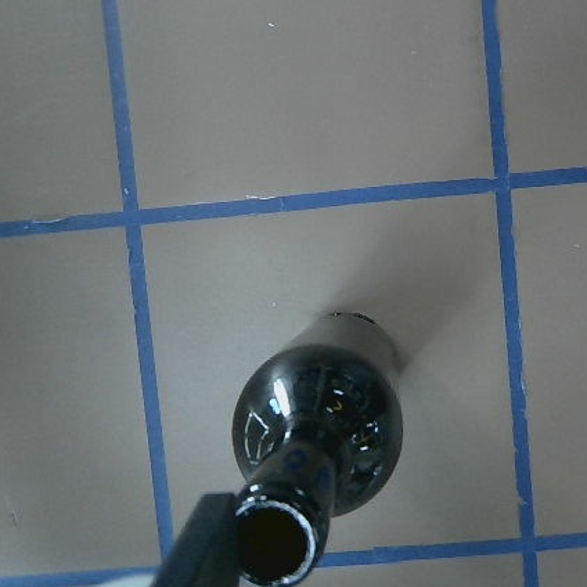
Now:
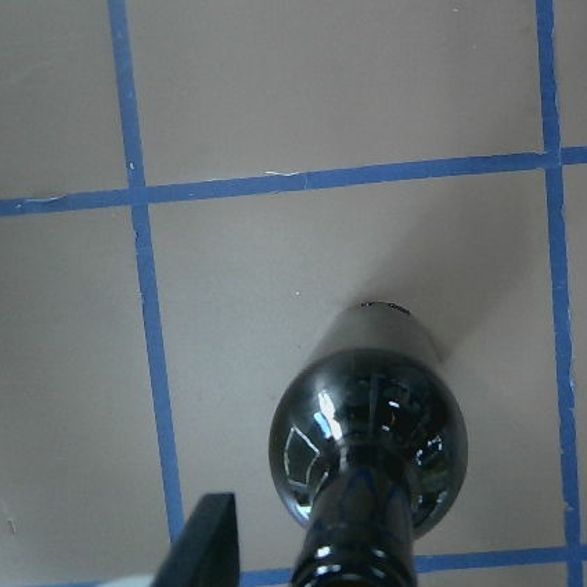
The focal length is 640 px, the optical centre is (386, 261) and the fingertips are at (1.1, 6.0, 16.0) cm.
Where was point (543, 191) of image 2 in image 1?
[494, 212]
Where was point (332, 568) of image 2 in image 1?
[260, 497]
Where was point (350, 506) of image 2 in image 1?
[286, 463]
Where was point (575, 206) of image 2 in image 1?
[523, 226]
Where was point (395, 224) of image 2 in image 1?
[361, 243]
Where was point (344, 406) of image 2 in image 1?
[293, 389]
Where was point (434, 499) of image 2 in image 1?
[370, 472]
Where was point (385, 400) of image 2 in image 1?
[331, 389]
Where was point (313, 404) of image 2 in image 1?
[267, 390]
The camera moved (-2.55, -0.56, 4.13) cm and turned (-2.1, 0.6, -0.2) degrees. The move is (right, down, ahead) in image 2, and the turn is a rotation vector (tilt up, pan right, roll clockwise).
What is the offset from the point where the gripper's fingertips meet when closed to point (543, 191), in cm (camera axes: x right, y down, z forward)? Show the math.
Match in image 1: (494, 212)
Lens distortion: small
Corrected for the turn = (494, 212) rotated by (2.1, -0.6, 0.2) degrees = (488, 189)
Parallax in x = 488 - 543 = -55 px
Pixels from centre = 488 - 386 = 102 px
Depth = (focal length · move right - pixels from centre · move ahead) / parallax = (640 · (-2.55) - 102 · 4.13) / (-55) = (-1632 - 421.26) / (-55) = -2053.26 / (-55) = 37.3 cm
Right of the camera = (x - centre x) · depth / focal length = (543 - 386) · 37.3 / 640 = 9.2 cm
Down from the camera = (y - centre y) · depth / focal length = (191 - 261) · 37.3 / 640 = -4.1 cm
From the fingertips = (right, down, depth) - fingertips = (9.2, -4.1, 37.3) - (1.1, 6.0, 16.0) = (8.1, -10.1, 21.3) cm
If I closed now, would that point be between the fingertips? no
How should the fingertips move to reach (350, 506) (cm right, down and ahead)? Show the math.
Match in image 1: (286, 463)
Lens distortion: small
Corrected for the turn = (286, 463) rotated by (2.1, -0.6, 0.2) degrees = (280, 437)
Parallax in x = 280 - 350 = -70 px
Pixels from centre = 280 - 386 = -106 px
Depth = (focal length · move right - pixels from centre · move ahead) / parallax = (640 · (-2.55) - (-106) · 4.13) / (-70) = (-1632 - (-437.78)) / (-70) = -1194.22 / (-70) = 17.1 cm
Right of the camera = (x - centre x) · depth / focal length = (350 - 386) · 17.1 / 640 = -1.0 cm
Down from the camera = (y - centre y) · depth / focal length = (506 - 261) · 17.1 / 640 = 6.5 cm
From the fingertips = (right, down, depth) - fingertips = (-1.0, 6.5, 17.1) - (1.1, 6.0, 16.0) = (-2.1, 0.5, 1.1) cm
If I closed now, would that point be between the fingertips? maybe
